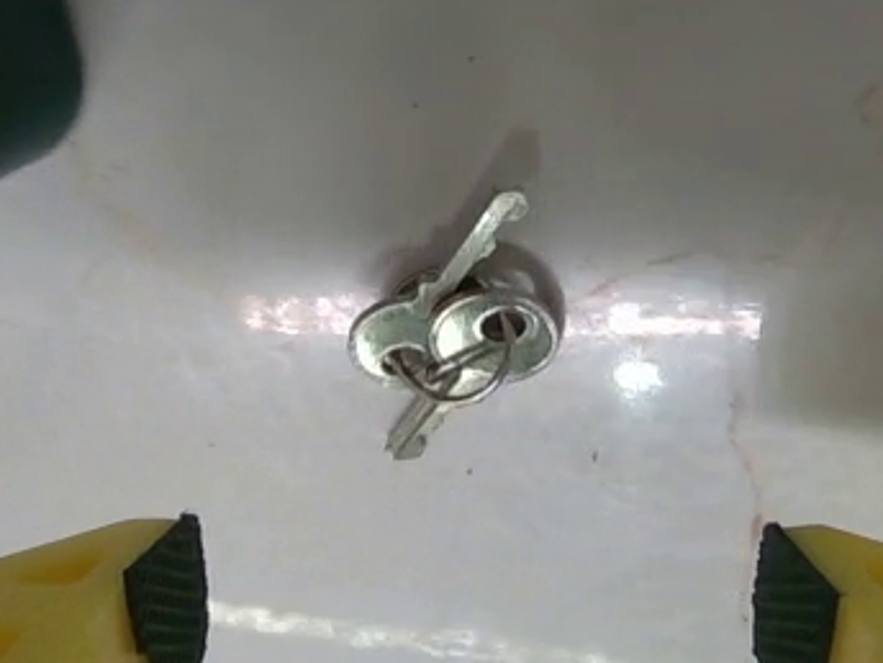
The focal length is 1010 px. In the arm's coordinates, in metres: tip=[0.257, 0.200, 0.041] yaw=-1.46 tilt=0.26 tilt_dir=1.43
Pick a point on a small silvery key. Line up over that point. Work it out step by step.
Small silvery key: at (453, 322)
Where the gripper would land: (532, 427)
Error right in the image ≈ -0.009 m
Error up in the image ≈ 0.014 m
Image right, in the arm's axes = (cos(yaw), sin(yaw)) = (cos(-1.46), sin(-1.46)) = (0.111, -0.994)
Image up, in the arm's axes = (-sin(yaw), cos(yaw)) = (0.994, 0.111)
Move = error right × image right + error up × image up = -0.009 × (0.111, -0.994) + 0.014 × (0.994, 0.111) = (0.013, 0.010) m
Target = tip + move = (0.257, 0.200) + (0.013, 0.010) = (0.270, 0.210) m
Distance to move = √(0.013² + 0.010²) = 0.016 m
Lined up to begin with (within 0.02 m)? 0.016 < 0.02, so yes
